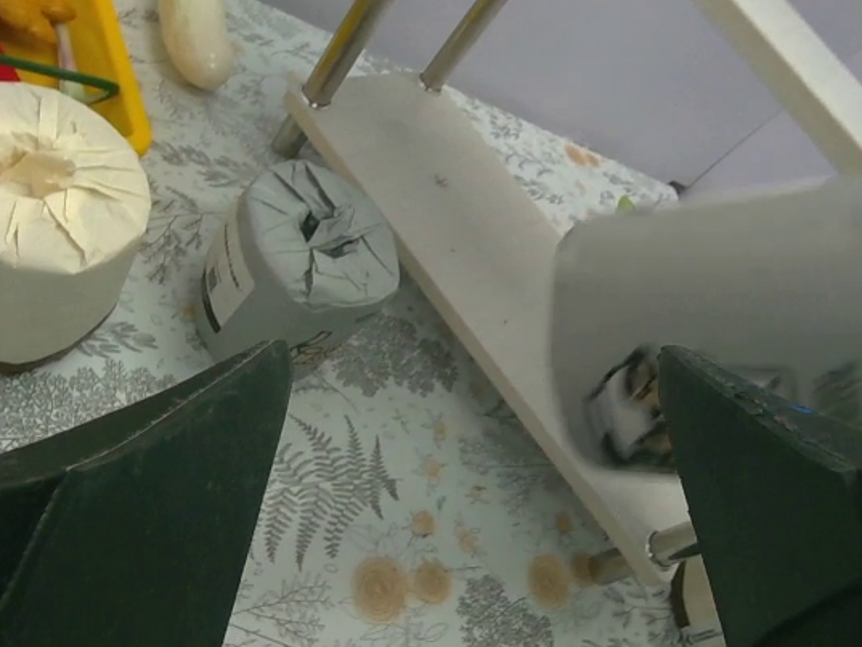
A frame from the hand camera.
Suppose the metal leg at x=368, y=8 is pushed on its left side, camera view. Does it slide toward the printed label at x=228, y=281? no
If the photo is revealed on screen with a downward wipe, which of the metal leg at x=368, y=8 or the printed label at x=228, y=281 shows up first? the metal leg
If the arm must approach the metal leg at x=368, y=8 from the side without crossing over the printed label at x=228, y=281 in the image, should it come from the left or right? right
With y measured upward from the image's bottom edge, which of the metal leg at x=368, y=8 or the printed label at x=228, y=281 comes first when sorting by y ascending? the printed label
